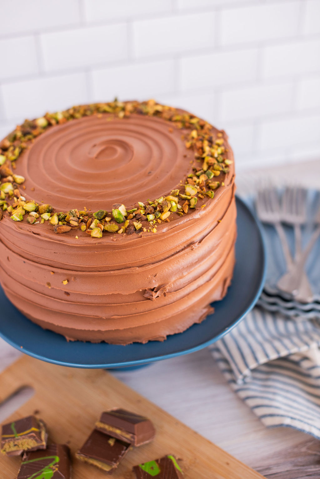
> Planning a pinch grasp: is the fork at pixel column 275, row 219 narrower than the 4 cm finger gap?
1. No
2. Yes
2. Yes
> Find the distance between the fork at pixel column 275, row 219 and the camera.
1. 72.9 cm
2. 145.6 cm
1. 72.9 cm
